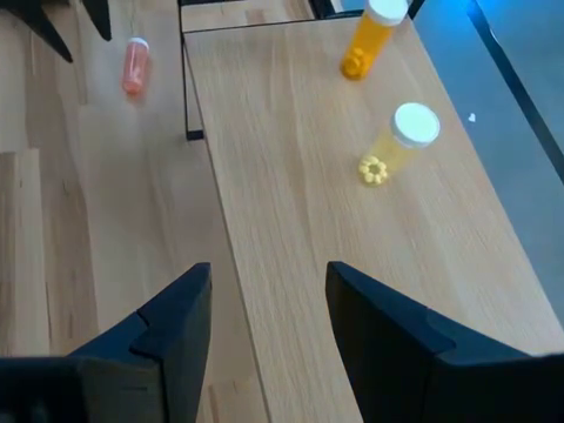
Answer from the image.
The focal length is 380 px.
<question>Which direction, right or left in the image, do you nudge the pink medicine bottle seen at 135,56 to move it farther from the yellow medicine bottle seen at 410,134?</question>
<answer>Left.</answer>
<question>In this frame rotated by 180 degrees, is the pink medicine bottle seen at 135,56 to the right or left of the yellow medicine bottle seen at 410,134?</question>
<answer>Right.</answer>
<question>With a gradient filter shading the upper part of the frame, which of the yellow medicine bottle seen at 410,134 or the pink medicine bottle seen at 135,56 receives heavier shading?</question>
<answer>The pink medicine bottle.</answer>
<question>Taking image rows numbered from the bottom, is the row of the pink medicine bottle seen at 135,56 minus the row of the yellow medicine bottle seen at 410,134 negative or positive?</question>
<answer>Positive.</answer>
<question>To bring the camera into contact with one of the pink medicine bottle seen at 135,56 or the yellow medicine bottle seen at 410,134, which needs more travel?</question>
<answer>The pink medicine bottle.</answer>
